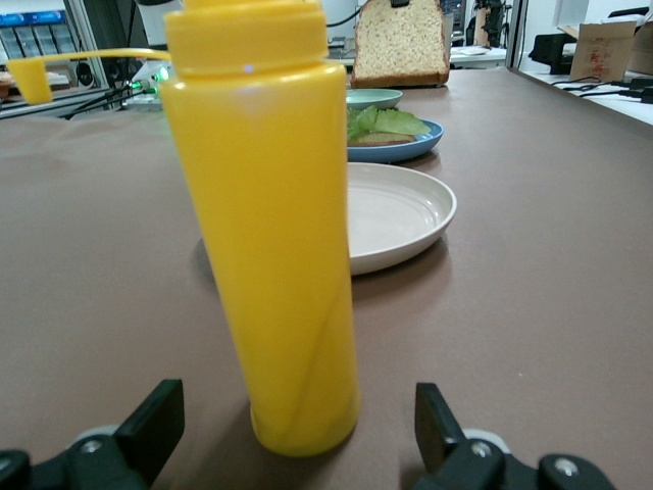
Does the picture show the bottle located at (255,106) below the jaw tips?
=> no
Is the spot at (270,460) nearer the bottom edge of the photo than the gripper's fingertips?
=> yes
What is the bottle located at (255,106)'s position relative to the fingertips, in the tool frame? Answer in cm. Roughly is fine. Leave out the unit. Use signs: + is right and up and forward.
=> -1, 10, -7
